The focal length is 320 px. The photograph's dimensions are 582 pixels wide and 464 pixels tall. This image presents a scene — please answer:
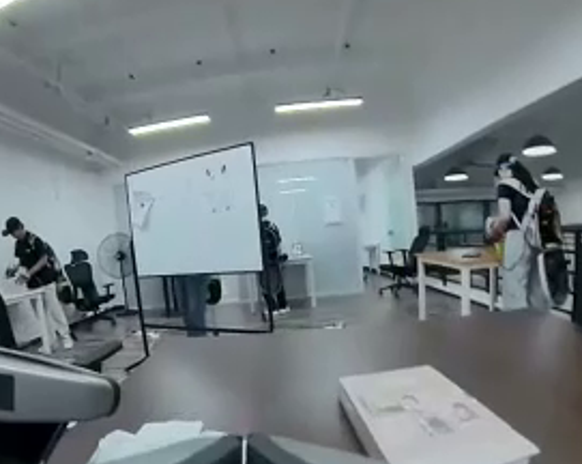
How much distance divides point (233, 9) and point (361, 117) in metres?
2.765

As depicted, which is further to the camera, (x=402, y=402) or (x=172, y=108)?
(x=172, y=108)

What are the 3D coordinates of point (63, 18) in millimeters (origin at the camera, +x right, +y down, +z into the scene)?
(-2443, -2535, 2876)

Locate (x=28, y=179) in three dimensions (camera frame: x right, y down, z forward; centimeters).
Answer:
(-348.1, -83.2, 357.2)

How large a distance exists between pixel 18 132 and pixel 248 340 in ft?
14.540

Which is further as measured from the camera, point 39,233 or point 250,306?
point 250,306

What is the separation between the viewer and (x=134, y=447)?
12.13 inches

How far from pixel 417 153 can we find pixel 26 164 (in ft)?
19.513

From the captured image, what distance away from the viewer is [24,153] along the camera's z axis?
352.0cm

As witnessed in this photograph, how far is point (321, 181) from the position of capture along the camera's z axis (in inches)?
217.30

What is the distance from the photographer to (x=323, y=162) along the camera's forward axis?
5522mm

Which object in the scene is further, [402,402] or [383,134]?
[383,134]

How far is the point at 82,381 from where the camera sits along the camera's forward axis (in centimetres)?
14.1

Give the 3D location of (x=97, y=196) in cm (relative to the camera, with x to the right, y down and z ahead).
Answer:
(-343.9, -72.6, 524.6)

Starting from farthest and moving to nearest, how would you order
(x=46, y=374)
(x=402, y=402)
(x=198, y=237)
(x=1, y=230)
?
(x=1, y=230) → (x=198, y=237) → (x=402, y=402) → (x=46, y=374)

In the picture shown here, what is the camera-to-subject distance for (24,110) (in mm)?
3280

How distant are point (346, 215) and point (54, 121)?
4.739 meters

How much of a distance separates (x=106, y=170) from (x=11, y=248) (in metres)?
2.802

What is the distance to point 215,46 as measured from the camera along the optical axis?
4224mm

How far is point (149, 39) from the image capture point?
3.757 metres

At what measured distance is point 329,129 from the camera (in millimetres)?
5541

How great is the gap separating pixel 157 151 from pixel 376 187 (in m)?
3.918

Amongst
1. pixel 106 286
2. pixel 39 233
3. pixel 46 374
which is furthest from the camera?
pixel 106 286
